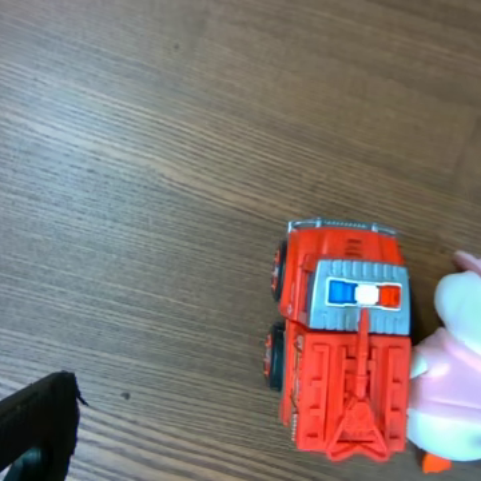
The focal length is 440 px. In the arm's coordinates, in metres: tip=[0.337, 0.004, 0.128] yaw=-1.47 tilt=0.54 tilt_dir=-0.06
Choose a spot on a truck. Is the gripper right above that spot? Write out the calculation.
Truck: at (338, 334)
Spot straight below the gripper: (263, 322)
Error right in the image ≈ 0.026 m
Error up in the image ≈ 0.002 m
Image right, in the arm's axes = (cos(yaw), sin(yaw)) = (cos(-1.47), sin(-1.47)) = (0.101, -0.995)
Image up, in the arm's axes = (-sin(yaw), cos(yaw)) = (0.995, 0.101)
Move = error right × image right + error up × image up = 0.026 × (0.101, -0.995) + 0.002 × (0.995, 0.101) = (0.005, -0.026) m
Goal = tip + move = (0.337, 0.004) + (0.005, -0.026) = (0.342, -0.022) m
Distance to move = √(0.005² + (-0.026)²) = 0.026 m
Lined up (within 0.02 m)? 0.026 ≥ 0.02, so no
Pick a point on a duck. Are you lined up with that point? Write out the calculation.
Duck: at (480, 354)
Spot straight below the gripper: (263, 322)
Error right in the image ≈ 0.101 m
Error up in the image ≈ -0.011 m
Image right, in the arm's axes = (cos(yaw), sin(yaw)) = (cos(-1.47), sin(-1.47)) = (0.101, -0.995)
Image up, in the arm's axes = (-sin(yaw), cos(yaw)) = (0.995, 0.101)
Move = error right × image right + error up × image up = 0.101 × (0.101, -0.995) + (-0.011) × (0.995, 0.101) = (-0.001, -0.102) m
Goal = tip + move = (0.337, 0.004) + (-0.001, -0.102) = (0.336, -0.098) m
Distance to move = √((-0.001)² + (-0.102)²) = 0.102 m
Lined up (within 0.02 m)? 0.102 ≥ 0.02, so no
